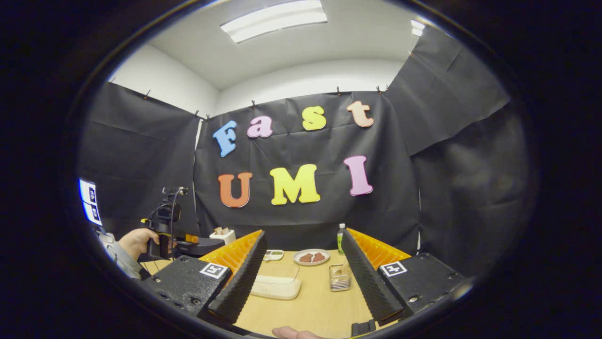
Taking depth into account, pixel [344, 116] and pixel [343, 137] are 21.7 centimetres apart.
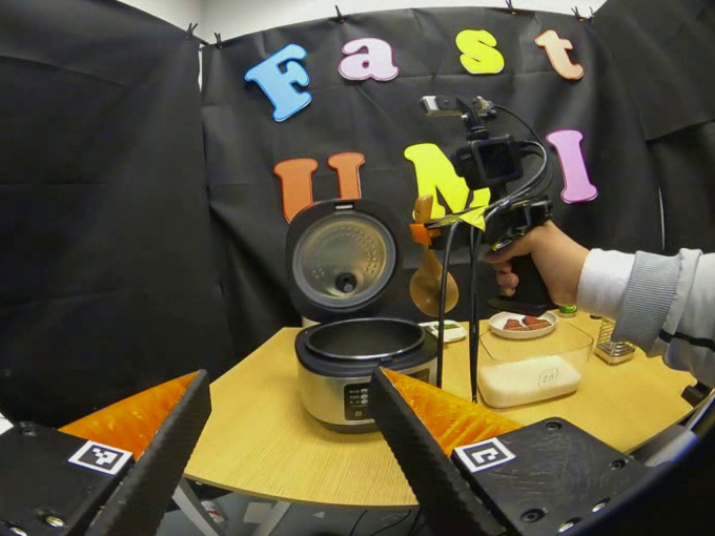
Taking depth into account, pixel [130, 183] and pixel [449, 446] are 103.2 centimetres apart.
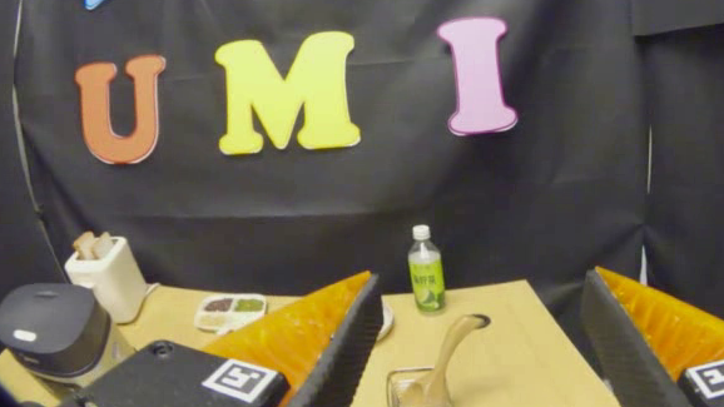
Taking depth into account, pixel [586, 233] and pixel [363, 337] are 94.8 centimetres apart.
